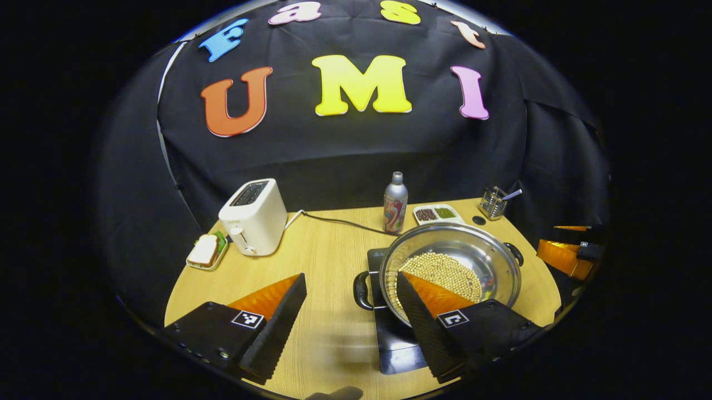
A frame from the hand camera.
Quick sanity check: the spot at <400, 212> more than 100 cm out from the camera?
no
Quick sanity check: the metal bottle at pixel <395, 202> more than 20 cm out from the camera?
yes
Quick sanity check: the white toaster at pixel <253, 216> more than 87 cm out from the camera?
no
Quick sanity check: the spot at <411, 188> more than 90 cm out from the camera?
no
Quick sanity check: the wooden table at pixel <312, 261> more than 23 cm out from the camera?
yes
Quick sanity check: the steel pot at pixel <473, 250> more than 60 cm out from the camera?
no
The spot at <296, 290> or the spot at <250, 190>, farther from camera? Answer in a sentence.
I think the spot at <250, 190>.
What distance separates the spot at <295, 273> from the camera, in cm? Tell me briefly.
Roughly 37.2 cm.
